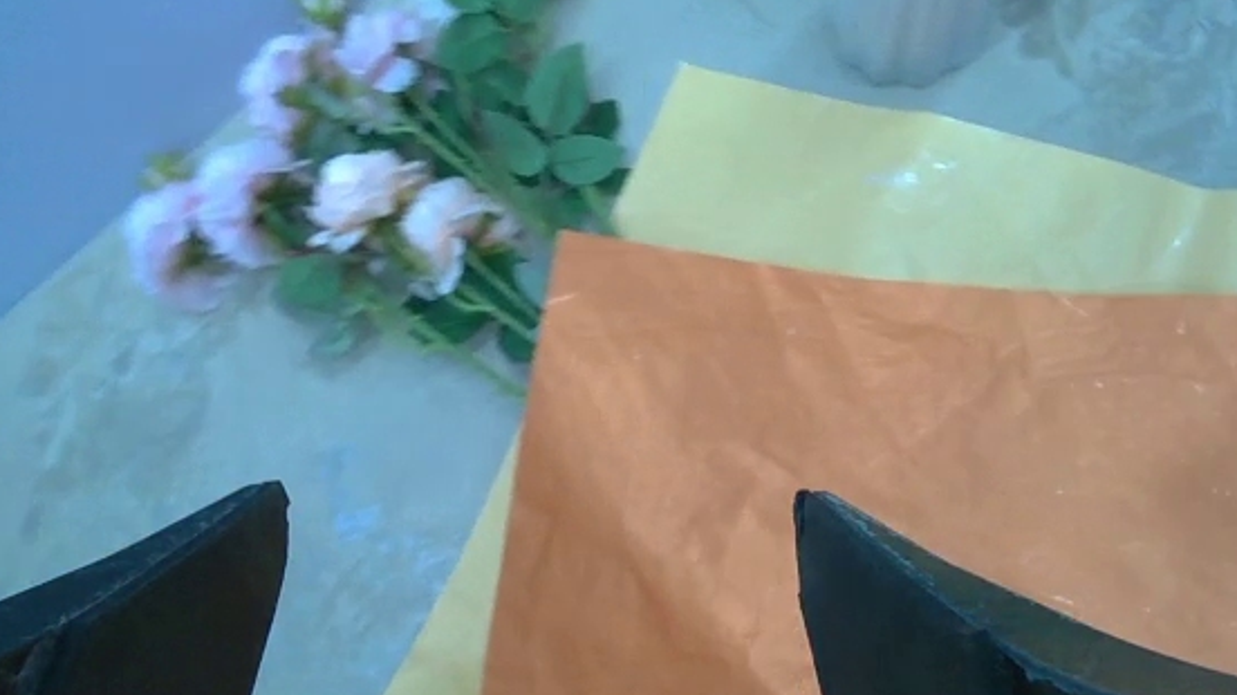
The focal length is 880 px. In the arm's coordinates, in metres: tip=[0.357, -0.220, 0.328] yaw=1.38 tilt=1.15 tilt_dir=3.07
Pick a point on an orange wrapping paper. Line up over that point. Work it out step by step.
Orange wrapping paper: at (1081, 447)
Spot straight below the gripper: (721, 579)
Offset right in the picture ≈ 0.170 m
Offset up in the picture ≈ 0.059 m
Picture right, in the arm's axes = (cos(yaw), sin(yaw)) = (cos(1.38), sin(1.38)) = (0.190, 0.982)
Picture up, in the arm's axes = (-sin(yaw), cos(yaw)) = (-0.982, 0.190)
Move = offset right × picture right + offset up × picture up = 0.170 × (0.190, 0.982) + 0.059 × (-0.982, 0.190) = (-0.026, 0.178) m
New position = tip + move = (0.357, -0.220) + (-0.026, 0.178) = (0.331, -0.042) m
Length of the move = √((-0.026)² + 0.178²) = 0.180 m
Lined up already (within 0.02 m)? 0.180 ≥ 0.02, so no
